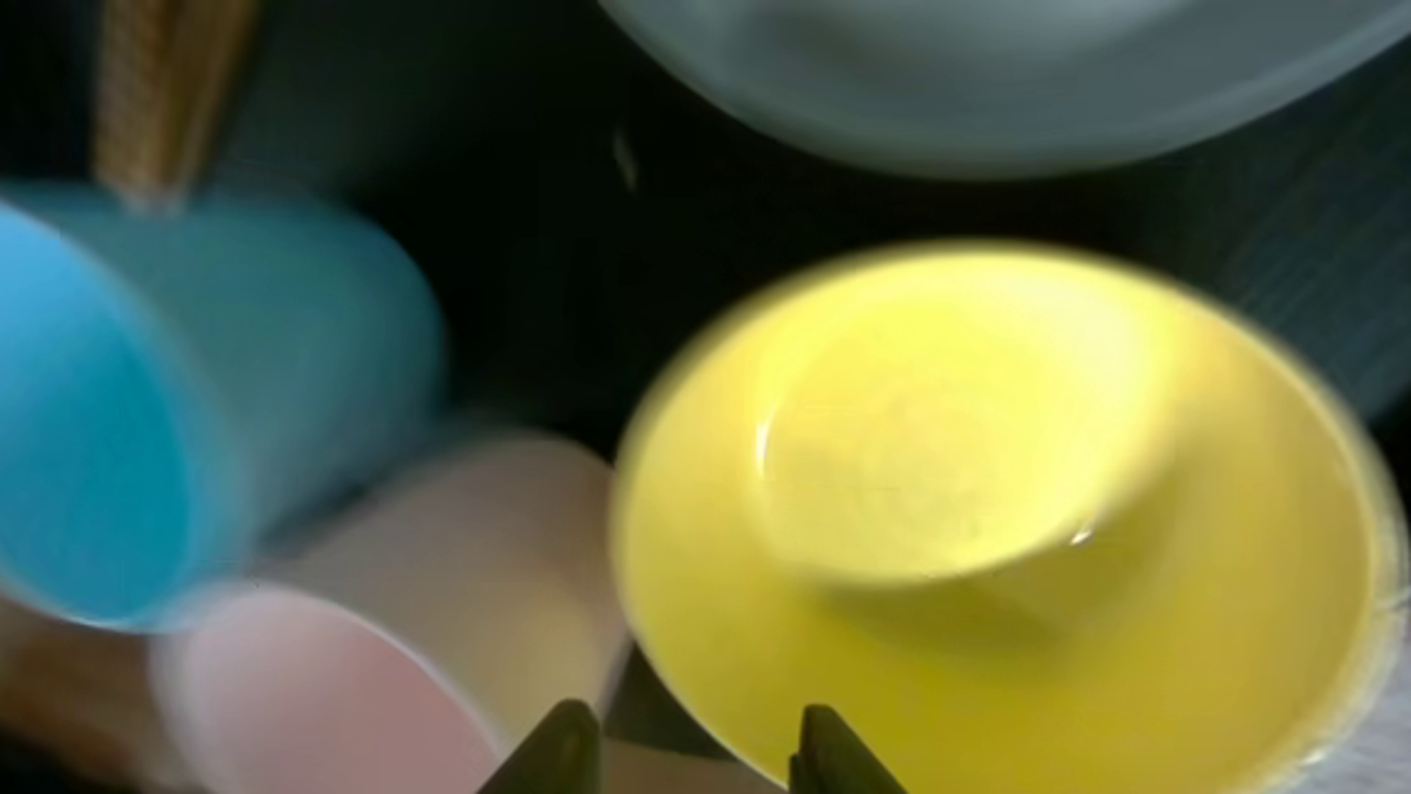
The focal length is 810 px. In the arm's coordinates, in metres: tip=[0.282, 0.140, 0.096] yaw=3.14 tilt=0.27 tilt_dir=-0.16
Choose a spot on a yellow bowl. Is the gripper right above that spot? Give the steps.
Yellow bowl: at (1086, 688)
Spot straight below the gripper: (810, 441)
Gap right in the image ≈ 0.063 m
Gap up in the image ≈ -0.042 m
Image right, in the arm's axes = (cos(yaw), sin(yaw)) = (cos(3.14), sin(3.14)) = (-1.000, 0.002)
Image up, in the arm's axes = (-sin(yaw), cos(yaw)) = (-0.002, -1.000)
Move = gap right × image right + gap up × image up = 0.063 × (-1.000, 0.002) + (-0.042) × (-0.002, -1.000) = (-0.063, 0.042) m
Target = tip + move = (0.282, 0.140) + (-0.063, 0.042) = (0.219, 0.182) m
Distance to move = √((-0.063)² + 0.042²) = 0.076 m
Lined up (within 0.02 m)? 0.076 ≥ 0.02, so no
